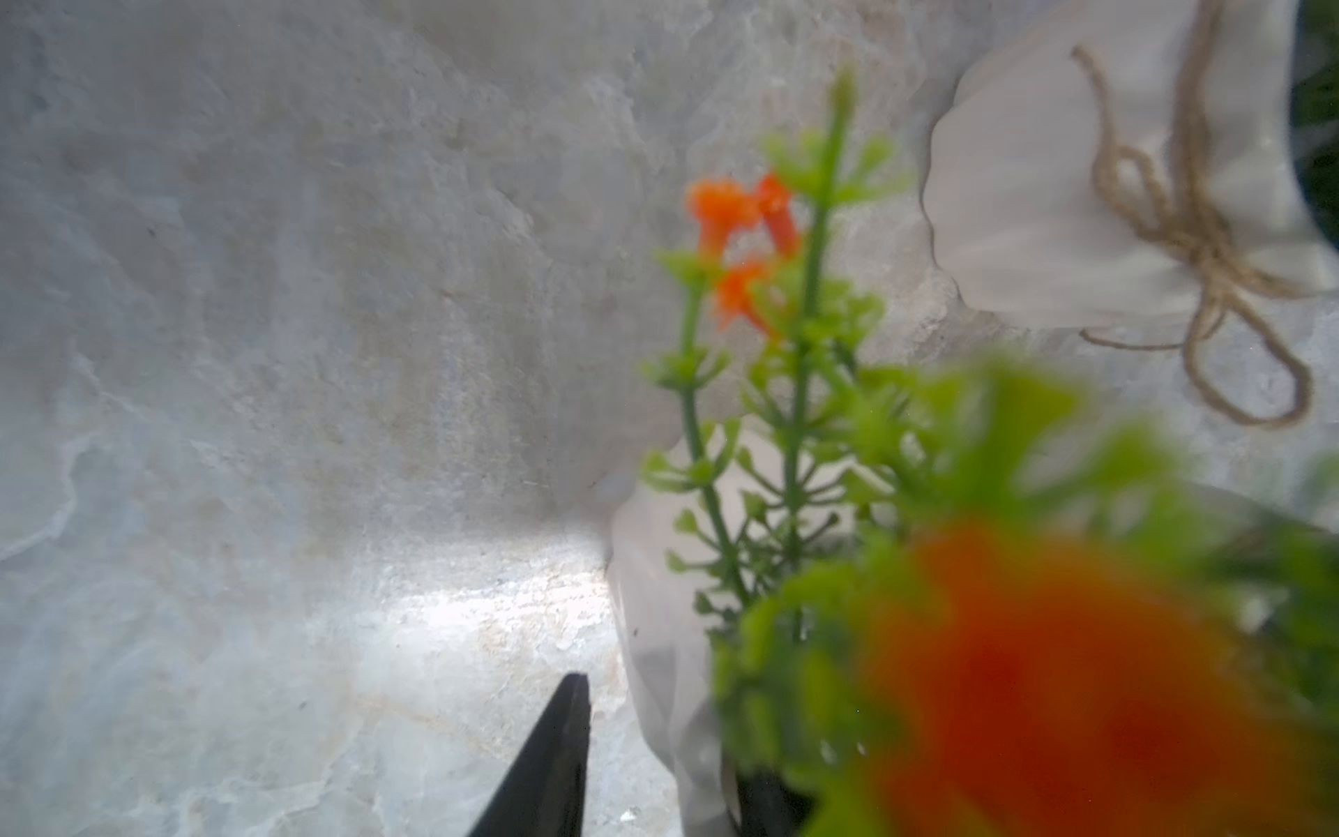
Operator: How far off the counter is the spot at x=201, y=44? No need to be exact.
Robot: 0 mm
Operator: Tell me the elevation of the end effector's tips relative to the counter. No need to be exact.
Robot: 61 mm
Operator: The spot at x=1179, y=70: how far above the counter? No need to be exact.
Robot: 67 mm
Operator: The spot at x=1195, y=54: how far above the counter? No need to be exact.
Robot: 69 mm
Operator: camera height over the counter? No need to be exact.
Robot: 144 mm
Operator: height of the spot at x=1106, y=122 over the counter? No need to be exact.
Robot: 58 mm
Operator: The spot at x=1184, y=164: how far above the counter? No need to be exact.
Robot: 70 mm
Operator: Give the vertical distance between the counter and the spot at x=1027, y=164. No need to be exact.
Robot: 39 mm
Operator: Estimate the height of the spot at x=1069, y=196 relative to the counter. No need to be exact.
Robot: 51 mm
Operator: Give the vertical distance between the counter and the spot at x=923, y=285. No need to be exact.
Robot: 0 mm
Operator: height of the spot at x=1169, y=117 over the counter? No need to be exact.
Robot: 67 mm
